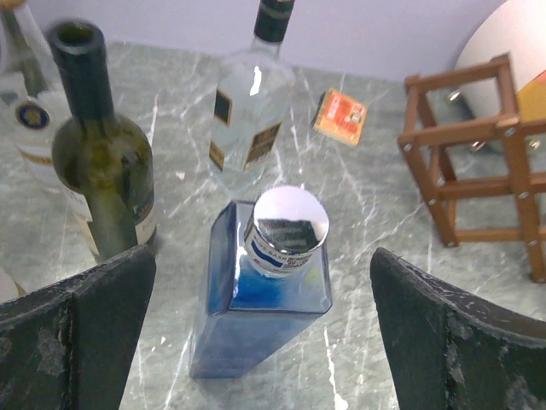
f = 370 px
- Give me the depth of the point at column 461, row 371. Report lengths in m.
- 0.074m
- what is distance of the point at column 91, row 163 to the camera
Report lengths in m.
- 0.268m
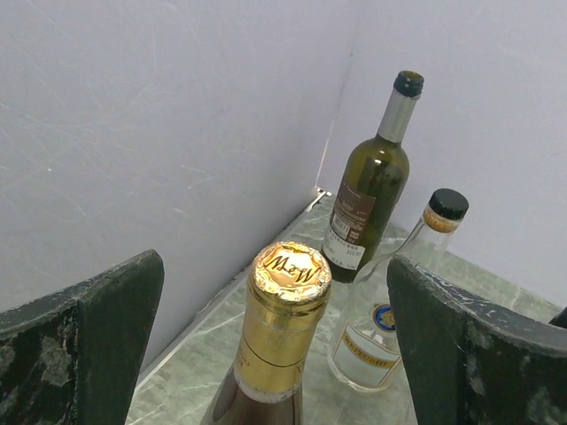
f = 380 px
- Give me the depth of the point at column 61, row 113. Report lengths in m.
- 0.220m
- what is distance of the point at column 162, row 95 to the camera
Report lengths in m.
- 0.281m
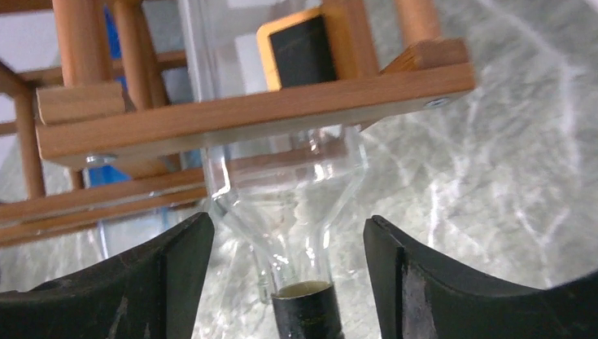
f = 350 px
- Give me the depth of the point at column 403, row 122. Report lengths in m.
- 0.275m
- what is distance of the point at column 264, row 11 to the camera
Report lengths in m.
- 0.146m
